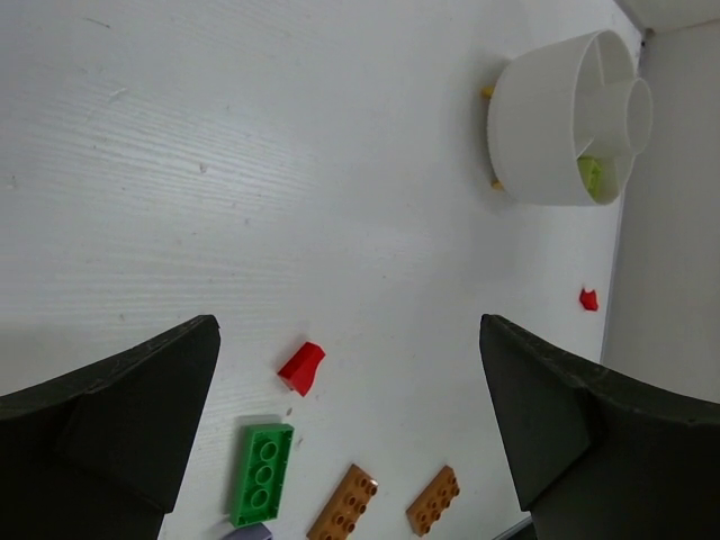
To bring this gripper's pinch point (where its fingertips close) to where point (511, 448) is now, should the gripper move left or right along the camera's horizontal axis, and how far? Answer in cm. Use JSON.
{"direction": "right", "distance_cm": 4.7}

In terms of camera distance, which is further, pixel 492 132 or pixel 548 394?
pixel 492 132

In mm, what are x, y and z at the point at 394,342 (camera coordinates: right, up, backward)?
(26, -56, -373)

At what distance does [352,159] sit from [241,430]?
0.203m

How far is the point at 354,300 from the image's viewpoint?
33.9cm

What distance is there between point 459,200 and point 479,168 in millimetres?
44

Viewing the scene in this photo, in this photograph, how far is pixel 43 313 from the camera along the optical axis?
0.211m

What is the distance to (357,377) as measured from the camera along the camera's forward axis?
0.350m

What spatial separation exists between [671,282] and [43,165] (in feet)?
2.645

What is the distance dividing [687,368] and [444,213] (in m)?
0.546

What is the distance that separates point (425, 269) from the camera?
0.389 m

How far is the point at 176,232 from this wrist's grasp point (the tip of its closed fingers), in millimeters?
146

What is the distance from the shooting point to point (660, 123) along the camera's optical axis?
71.1 cm

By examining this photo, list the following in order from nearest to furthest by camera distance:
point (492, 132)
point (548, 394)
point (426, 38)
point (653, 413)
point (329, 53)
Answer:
point (653, 413)
point (548, 394)
point (329, 53)
point (426, 38)
point (492, 132)

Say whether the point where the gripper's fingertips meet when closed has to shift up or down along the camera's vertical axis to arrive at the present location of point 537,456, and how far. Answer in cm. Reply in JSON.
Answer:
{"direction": "down", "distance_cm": 2.6}

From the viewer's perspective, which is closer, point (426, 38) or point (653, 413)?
point (653, 413)

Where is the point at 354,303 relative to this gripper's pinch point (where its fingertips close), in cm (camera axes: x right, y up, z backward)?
(0.0, -0.4, -19.0)

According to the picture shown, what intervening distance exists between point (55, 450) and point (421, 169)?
337mm

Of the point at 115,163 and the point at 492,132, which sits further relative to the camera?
the point at 492,132

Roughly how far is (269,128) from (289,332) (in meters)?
0.135

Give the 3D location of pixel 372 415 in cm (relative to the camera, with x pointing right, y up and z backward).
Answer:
(0.8, -11.6, -36.6)

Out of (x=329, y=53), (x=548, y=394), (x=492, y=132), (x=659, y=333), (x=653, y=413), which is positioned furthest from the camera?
(x=659, y=333)

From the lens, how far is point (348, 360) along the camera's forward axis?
342mm

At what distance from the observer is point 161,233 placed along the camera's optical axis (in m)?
0.242

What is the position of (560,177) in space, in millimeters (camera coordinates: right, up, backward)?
(165, 83, -367)

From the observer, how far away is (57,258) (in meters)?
0.212

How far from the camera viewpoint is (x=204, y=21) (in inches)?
9.64
